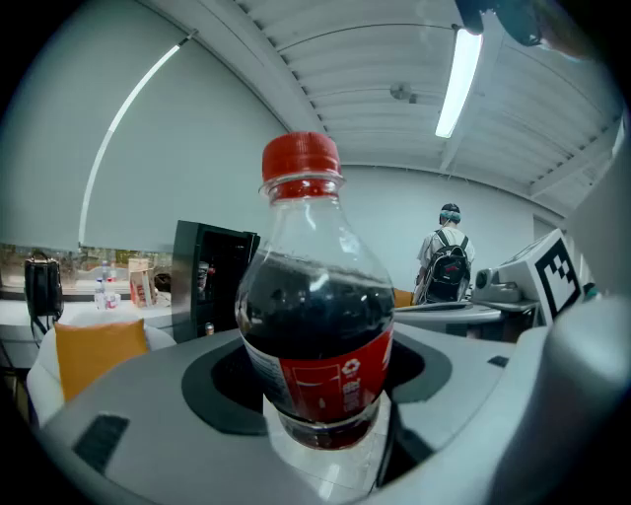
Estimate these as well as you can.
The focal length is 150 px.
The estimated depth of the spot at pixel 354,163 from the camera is 2381 millimetres.
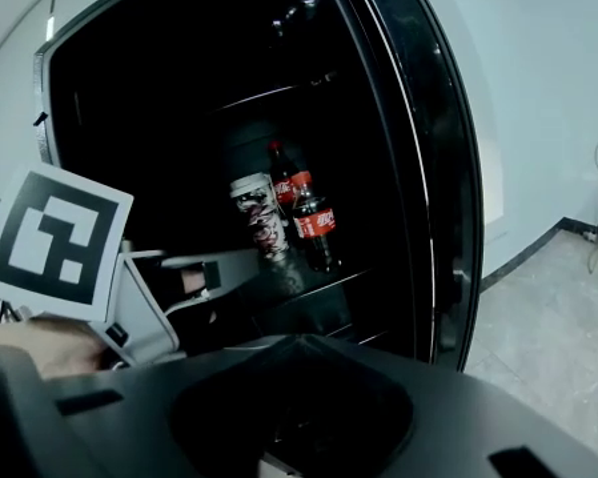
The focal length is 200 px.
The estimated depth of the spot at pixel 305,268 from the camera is 462 millimetres.
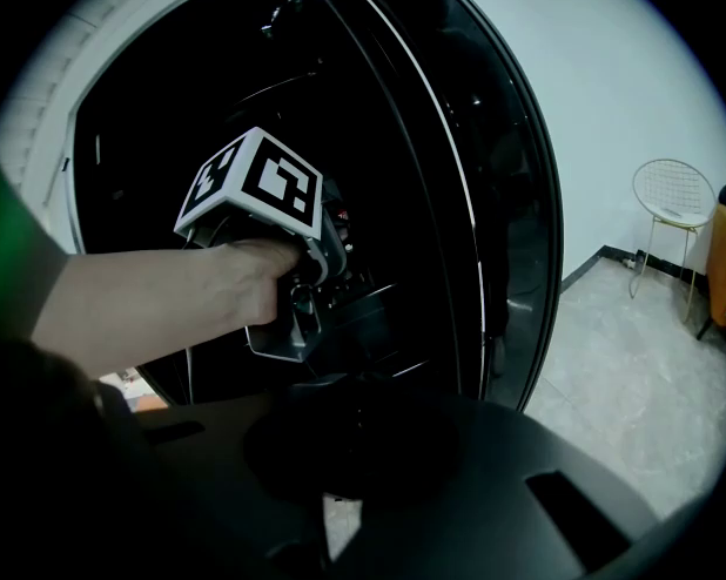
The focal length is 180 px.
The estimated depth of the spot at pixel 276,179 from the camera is 97 millimetres.
